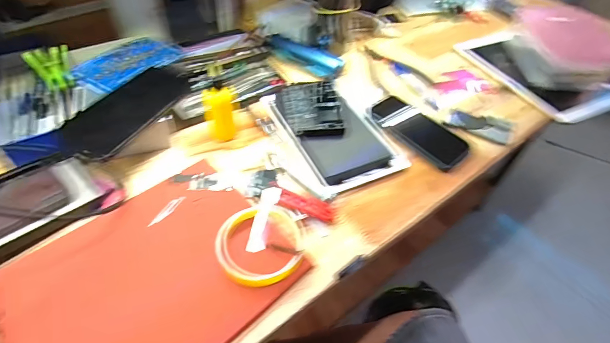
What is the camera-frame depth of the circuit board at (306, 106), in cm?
48.8
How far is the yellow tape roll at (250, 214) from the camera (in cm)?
35.2
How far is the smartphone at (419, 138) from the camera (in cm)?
49.9
